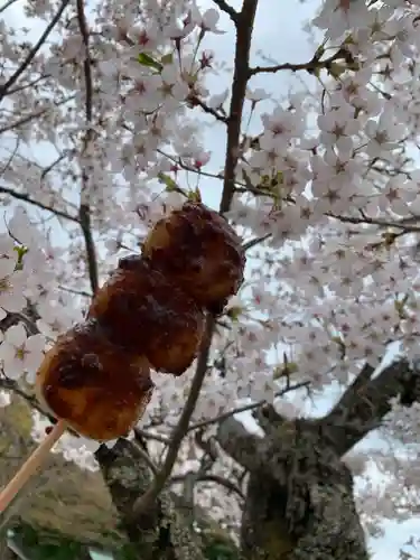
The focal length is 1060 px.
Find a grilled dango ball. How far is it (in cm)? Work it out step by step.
Pixel: (94, 383)
Edges: (53, 347), (137, 421)
Apparent size = √((137 - 53)² + (421 - 347)²) = 112 px
Physical size ≈ 4.0 cm
Depth = focal length × physical size / apparent size = 1060 × 4.0 / 112 = 37.9 cm
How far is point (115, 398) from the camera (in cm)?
38.0
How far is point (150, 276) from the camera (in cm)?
38.7
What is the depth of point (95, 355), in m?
0.379
